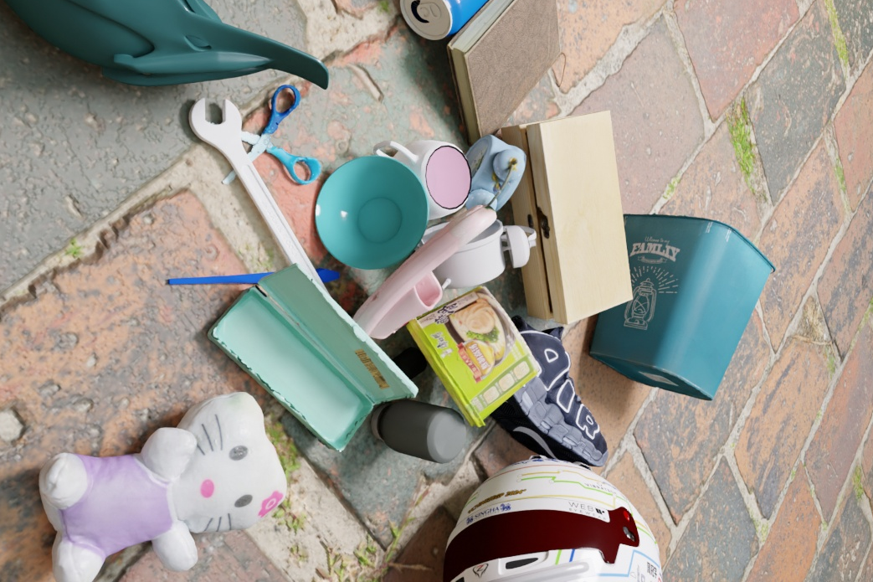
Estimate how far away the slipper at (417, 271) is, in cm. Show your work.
Opposite edges: (368, 335), (493, 210)
Physical size across the line of sight ~ 18.1 cm
Size in pixels = sqrt((493 - 368)**2 + (335 - 210)**2) = 177 px
Focal length ~ 770 px
Depth = focal length * physical size / size in pixels = 770 * 18.1 / 177 = 78.7 cm
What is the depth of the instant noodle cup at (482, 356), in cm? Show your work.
Opposite edges: (413, 319), (484, 425)
Physical size across the line of sight ~ 14.1 cm
Size in pixels = sqrt((484 - 413)**2 + (425 - 319)**2) = 128 px
Depth = focal length * physical size / size in pixels = 770 * 14.1 / 128 = 84.8 cm
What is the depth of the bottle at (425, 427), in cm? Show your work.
Opposite edges: (370, 417), (468, 442)
Physical size across the line of sight ~ 11.0 cm
Size in pixels = sqrt((468 - 370)**2 + (442 - 417)**2) = 101 px
Depth = focal length * physical size / size in pixels = 770 * 11.0 / 101 = 83.9 cm
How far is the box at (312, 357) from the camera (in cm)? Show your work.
Opposite edges: (243, 292), (371, 412)
Physical size across the line of sight ~ 17.2 cm
Size in pixels = sqrt((371 - 243)**2 + (412 - 292)**2) = 175 px
Depth = focal length * physical size / size in pixels = 770 * 17.2 / 175 = 75.7 cm
